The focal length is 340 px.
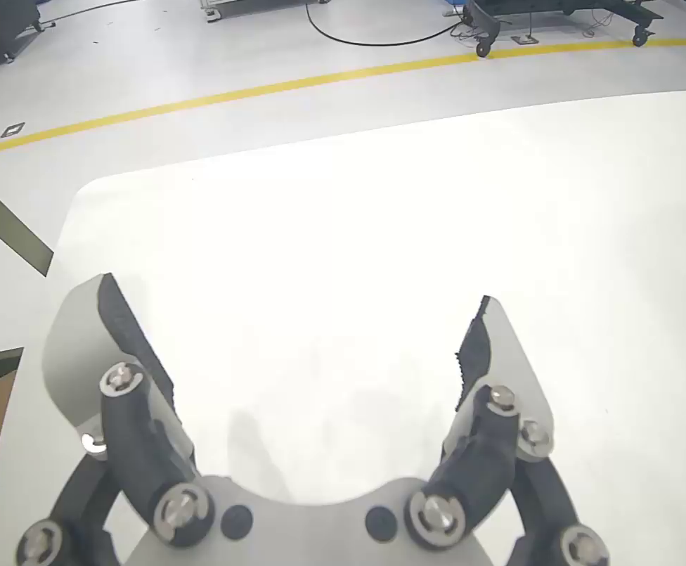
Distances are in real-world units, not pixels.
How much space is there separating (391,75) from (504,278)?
1864mm

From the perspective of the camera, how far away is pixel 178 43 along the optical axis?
219.7cm

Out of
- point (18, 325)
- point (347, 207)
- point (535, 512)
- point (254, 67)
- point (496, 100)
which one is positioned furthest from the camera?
point (254, 67)

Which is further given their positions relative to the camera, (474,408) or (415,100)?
(415,100)

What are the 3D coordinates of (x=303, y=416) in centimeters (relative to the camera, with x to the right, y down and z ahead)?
(-2.5, 8.3, 20.7)

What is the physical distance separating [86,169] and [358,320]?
1772mm

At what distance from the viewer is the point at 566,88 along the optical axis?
1649 millimetres

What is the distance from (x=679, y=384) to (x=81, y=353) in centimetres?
32.0

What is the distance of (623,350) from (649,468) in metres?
0.074

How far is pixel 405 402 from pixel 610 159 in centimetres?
32.6

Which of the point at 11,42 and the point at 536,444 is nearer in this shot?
the point at 536,444

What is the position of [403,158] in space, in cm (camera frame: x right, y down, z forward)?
(6.1, -12.5, 34.4)

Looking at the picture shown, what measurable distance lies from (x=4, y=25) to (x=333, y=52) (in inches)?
110.78

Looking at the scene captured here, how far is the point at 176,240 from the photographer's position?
0.936 ft

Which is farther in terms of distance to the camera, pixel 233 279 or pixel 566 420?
pixel 233 279

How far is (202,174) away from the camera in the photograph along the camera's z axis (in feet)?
1.096

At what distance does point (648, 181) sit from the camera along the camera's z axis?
12.83 inches

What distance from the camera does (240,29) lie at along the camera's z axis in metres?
2.262

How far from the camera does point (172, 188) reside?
0.324 metres

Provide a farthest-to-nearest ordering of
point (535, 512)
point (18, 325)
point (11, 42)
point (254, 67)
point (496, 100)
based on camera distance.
point (11, 42)
point (254, 67)
point (496, 100)
point (18, 325)
point (535, 512)

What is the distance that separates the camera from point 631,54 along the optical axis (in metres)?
1.849

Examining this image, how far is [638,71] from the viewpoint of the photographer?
68.61 inches

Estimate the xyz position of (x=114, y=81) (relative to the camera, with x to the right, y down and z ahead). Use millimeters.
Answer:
(-1421, -1259, 1920)
